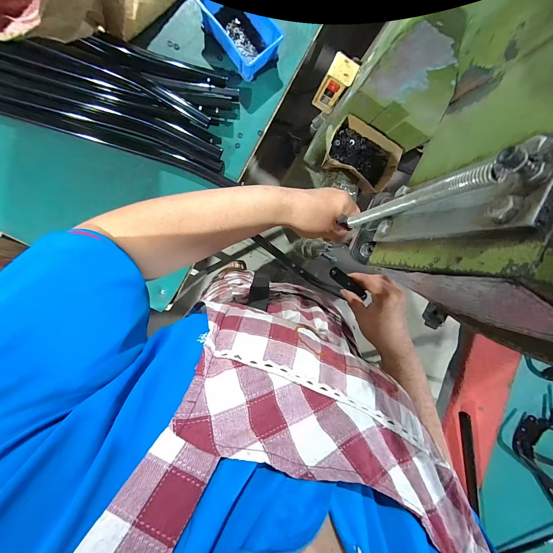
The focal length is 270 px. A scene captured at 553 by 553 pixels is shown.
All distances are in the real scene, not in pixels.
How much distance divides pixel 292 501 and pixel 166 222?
0.808 ft

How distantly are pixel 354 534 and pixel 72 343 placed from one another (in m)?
0.21

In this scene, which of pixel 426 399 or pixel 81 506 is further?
pixel 426 399

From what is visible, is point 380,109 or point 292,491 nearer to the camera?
point 292,491

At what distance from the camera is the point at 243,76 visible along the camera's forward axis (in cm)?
54.7

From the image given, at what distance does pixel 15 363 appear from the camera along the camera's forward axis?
0.487 feet

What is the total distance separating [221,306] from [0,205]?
545 millimetres

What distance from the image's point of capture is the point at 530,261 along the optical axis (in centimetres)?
10.0

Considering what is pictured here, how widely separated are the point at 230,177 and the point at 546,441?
106.5 centimetres

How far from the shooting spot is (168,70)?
49.9 centimetres

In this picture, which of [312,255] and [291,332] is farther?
[312,255]

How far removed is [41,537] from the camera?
11.2 centimetres

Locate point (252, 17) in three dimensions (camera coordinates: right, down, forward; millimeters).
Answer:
(-47, -521, 543)

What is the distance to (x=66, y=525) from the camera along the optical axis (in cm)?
11.7

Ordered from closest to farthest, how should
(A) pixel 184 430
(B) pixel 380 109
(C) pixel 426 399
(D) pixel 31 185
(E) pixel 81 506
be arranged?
(E) pixel 81 506
(A) pixel 184 430
(C) pixel 426 399
(B) pixel 380 109
(D) pixel 31 185

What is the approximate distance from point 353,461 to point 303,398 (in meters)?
0.05

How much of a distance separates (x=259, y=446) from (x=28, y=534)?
0.350 feet

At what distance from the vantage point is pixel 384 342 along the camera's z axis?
0.38 metres

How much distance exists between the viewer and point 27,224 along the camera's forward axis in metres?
0.52

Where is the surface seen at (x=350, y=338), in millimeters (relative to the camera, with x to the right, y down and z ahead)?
(127, 106, 463)

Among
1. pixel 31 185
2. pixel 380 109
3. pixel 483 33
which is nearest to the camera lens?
pixel 483 33

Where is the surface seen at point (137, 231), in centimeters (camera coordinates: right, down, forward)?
(-13.4, -4.4, 25.9)

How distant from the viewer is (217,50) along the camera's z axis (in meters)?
0.55
